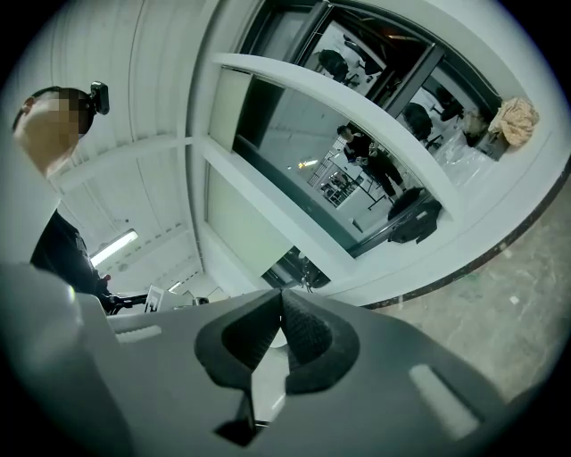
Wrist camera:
**Question:** Is it the case that the spot at (186, 152) is closer to the camera than the spot at (187, 238)? Yes or no?
**Answer:** Yes

**Question:** Of the two, the spot at (169, 277) and the spot at (235, 239), which one is farther back?
**Answer:** spot at (169, 277)

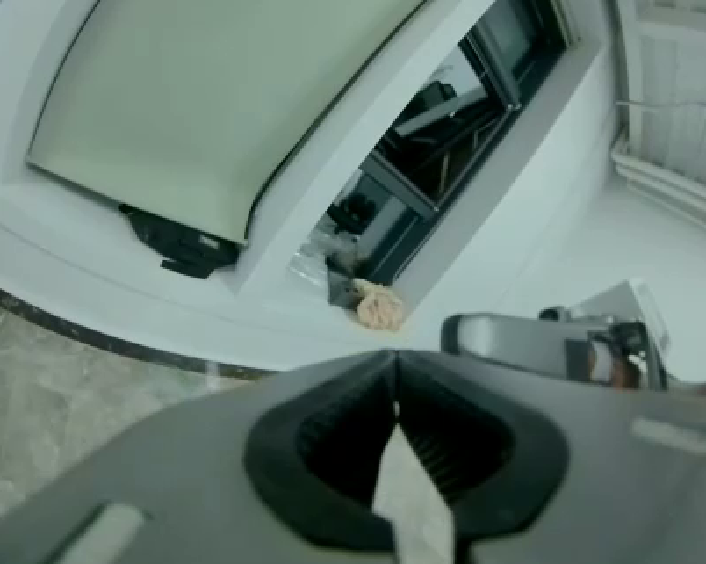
**Question:** Is it the case that the spot at (378, 271) is closer to the camera than the spot at (308, 245)? Yes or no?
**Answer:** No

**Question:** Of the two, the spot at (480, 48) and the spot at (555, 71), which one is farther back?
**Answer:** spot at (555, 71)

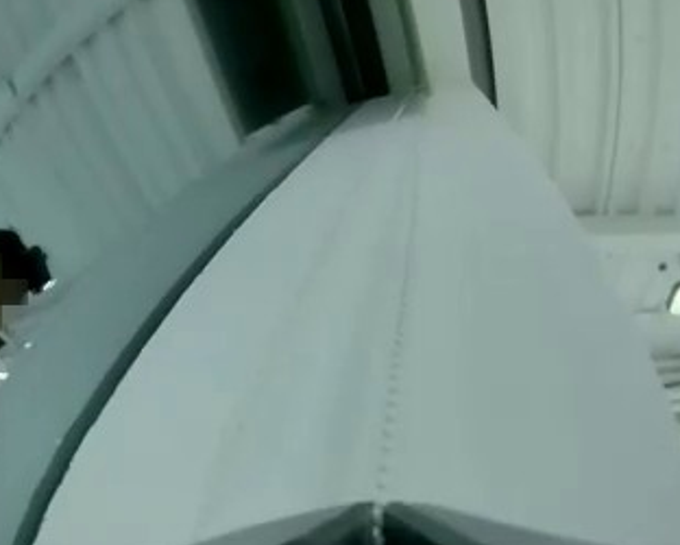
**Question:** Is it the case that the spot at (561, 160) is closer to the camera than the spot at (460, 415)? Yes or no?
**Answer:** No

**Question:** Of the two, the spot at (559, 166) and the spot at (489, 376), which one is farther back?
**Answer:** spot at (559, 166)

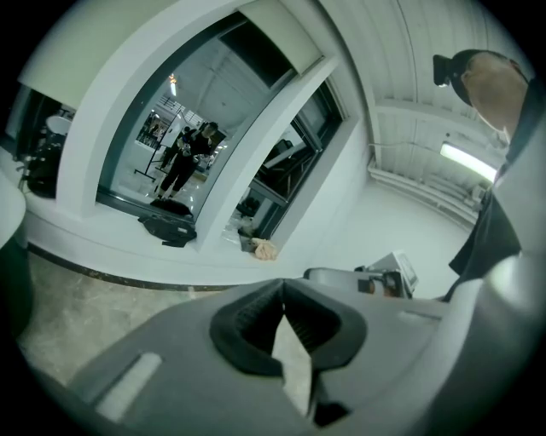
**Question:** Is it the case that the spot at (325, 225) is closer to the camera than the spot at (361, 214)? Yes or no?
**Answer:** Yes

**Question:** Of the two, the spot at (367, 139) and the spot at (336, 238), which one is farther back?
**Answer:** spot at (336, 238)

